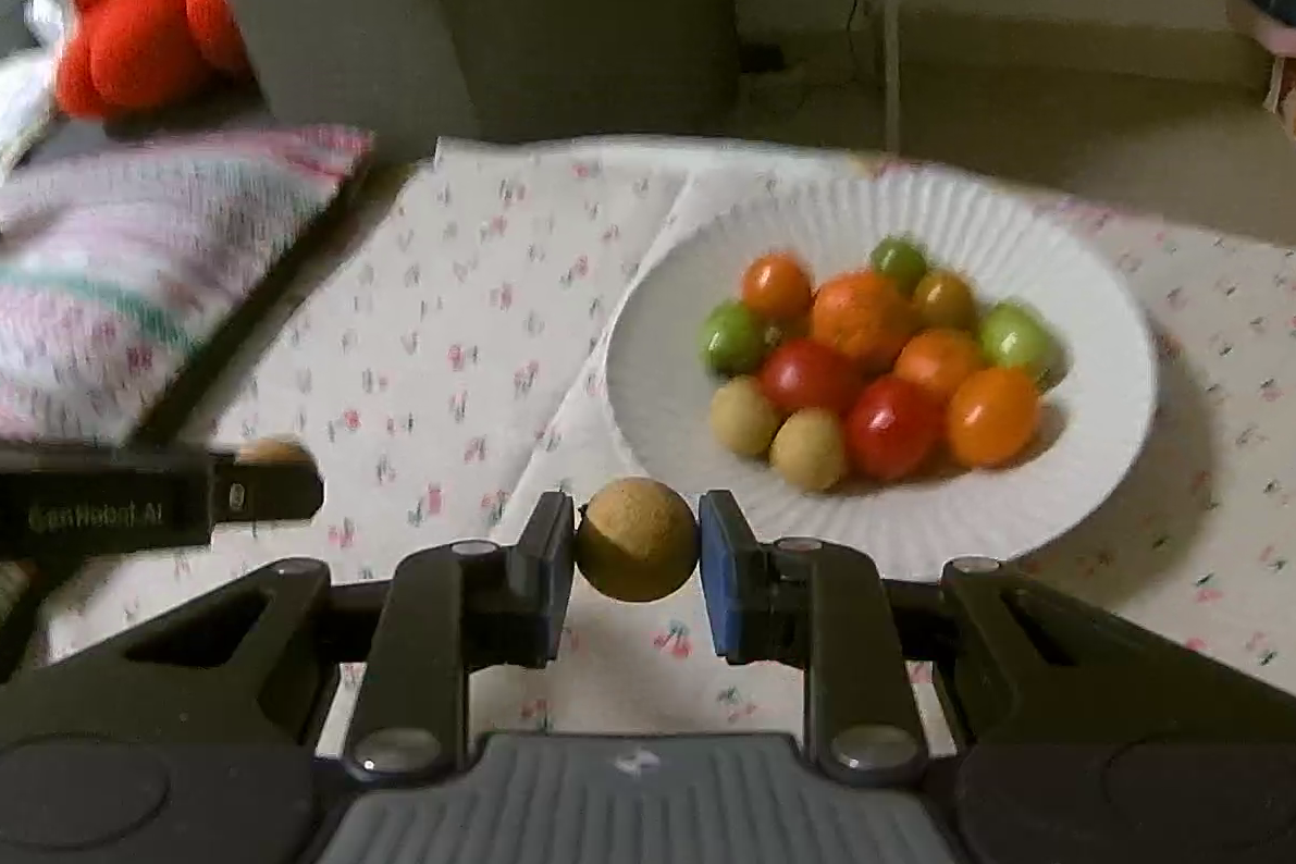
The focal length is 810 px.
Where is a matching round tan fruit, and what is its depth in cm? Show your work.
Pixel: (638, 540)
Edge pixels: (634, 603), (640, 478)
Size in the image = √((640 - 634)² + (603 - 478)²) = 125 px
True size ≈ 2.1 cm
Distance = focal length · true size / size in the image = 810 · 2.1 / 125 = 13.6 cm
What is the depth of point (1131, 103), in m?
1.06
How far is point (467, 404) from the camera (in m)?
0.36
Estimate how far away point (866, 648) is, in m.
0.07
